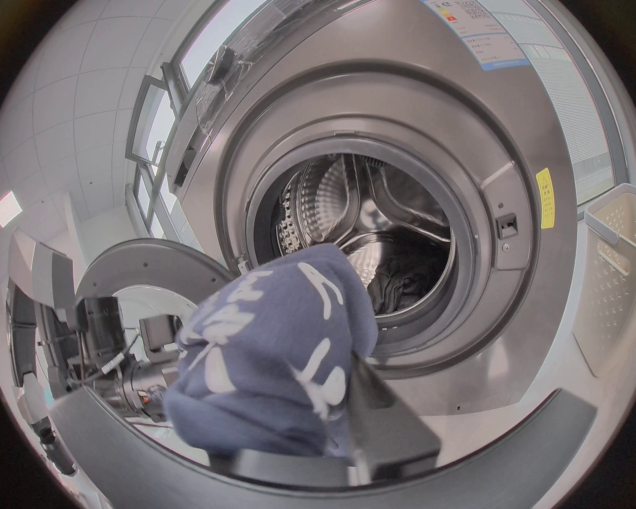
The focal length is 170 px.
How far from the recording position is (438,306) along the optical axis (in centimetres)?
21.5

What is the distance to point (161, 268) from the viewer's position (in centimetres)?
23.4

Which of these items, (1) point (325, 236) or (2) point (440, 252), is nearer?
(2) point (440, 252)

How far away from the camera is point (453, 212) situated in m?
0.131

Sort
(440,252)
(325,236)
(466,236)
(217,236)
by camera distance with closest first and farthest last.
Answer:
(466,236) → (217,236) → (440,252) → (325,236)

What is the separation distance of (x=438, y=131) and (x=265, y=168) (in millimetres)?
191

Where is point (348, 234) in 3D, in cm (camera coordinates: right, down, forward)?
(8.8, -5.6, 50.3)

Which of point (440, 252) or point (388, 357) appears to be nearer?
point (388, 357)

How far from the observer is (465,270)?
144 millimetres

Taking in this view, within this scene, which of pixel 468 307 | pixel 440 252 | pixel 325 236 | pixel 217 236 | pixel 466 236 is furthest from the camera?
pixel 325 236

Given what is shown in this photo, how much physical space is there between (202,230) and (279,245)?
17.5 cm

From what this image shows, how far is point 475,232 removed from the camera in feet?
0.415

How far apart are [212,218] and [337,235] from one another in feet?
1.148

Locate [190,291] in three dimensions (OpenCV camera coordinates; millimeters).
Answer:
(-224, 65, 254)

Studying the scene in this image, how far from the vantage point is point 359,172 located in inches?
16.29

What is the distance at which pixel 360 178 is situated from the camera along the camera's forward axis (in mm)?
416

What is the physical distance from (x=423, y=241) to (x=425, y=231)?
2.9 cm

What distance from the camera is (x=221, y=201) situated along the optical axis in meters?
0.260

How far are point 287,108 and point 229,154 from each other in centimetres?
11.0

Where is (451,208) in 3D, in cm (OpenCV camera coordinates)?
(12.2, -4.2, 13.0)

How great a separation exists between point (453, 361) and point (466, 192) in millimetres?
238

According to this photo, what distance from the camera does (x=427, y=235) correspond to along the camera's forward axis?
0.401 metres

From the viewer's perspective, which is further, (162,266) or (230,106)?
(162,266)
